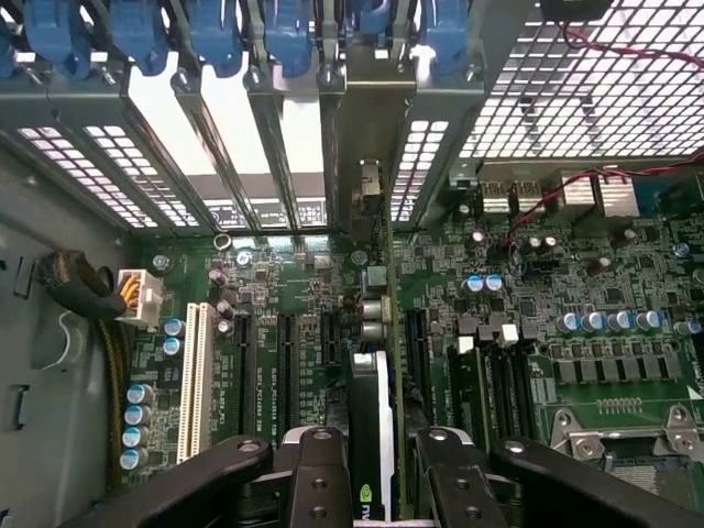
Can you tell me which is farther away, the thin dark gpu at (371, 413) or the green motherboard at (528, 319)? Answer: the green motherboard
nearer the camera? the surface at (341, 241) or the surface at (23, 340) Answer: the surface at (23, 340)
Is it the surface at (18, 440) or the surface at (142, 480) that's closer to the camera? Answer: the surface at (18, 440)
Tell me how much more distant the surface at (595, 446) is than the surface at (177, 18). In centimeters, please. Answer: around 8.0 cm
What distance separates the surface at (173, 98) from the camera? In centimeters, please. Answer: around 12.4 cm
